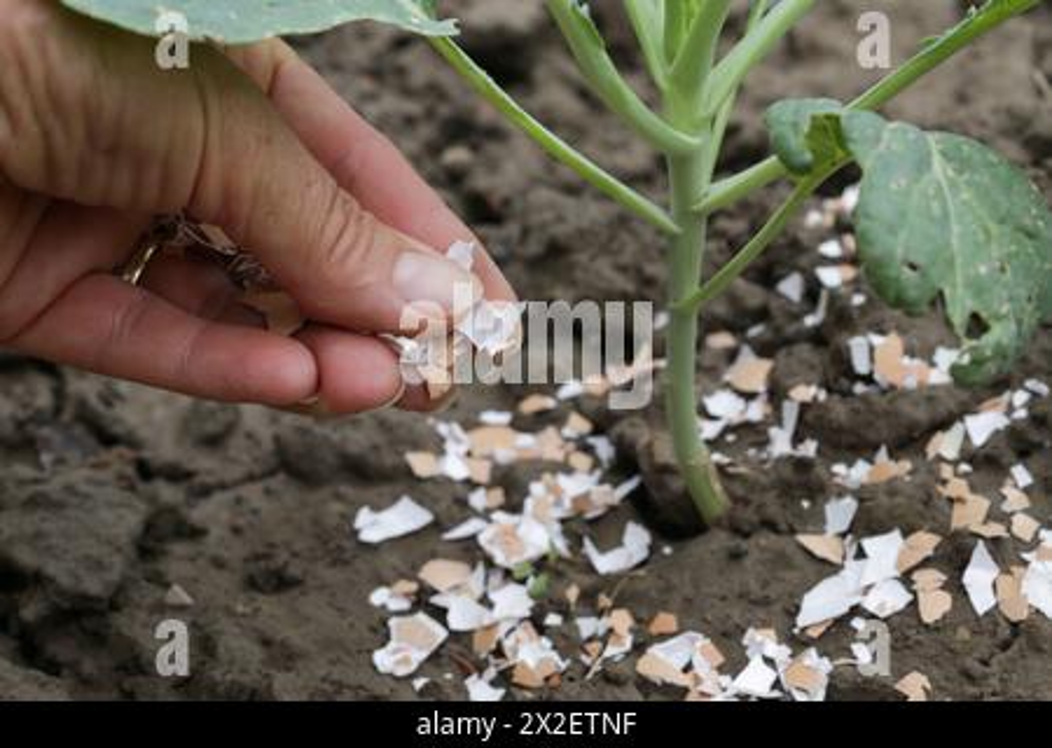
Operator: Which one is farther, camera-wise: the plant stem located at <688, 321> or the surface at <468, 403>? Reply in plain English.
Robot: Comparing how far the plant stem located at <688, 321> and the surface at <468, 403> are from the camera, the farther is the surface at <468, 403>.
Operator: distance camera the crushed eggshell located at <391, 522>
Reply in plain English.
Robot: From the lens, the crushed eggshell located at <391, 522> is about 51.2 cm away.
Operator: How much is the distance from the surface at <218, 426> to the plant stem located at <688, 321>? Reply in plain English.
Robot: The real-world distance between the surface at <218, 426> and the plant stem located at <688, 321> is approximately 12.4 cm.
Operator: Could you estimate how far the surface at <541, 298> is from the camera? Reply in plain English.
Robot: The estimated depth of the surface at <541, 298> from the camera is 56.4 cm.
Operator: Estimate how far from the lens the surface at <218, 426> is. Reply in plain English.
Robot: In camera coordinates, the surface at <218, 426> has a depth of 53.5 cm.
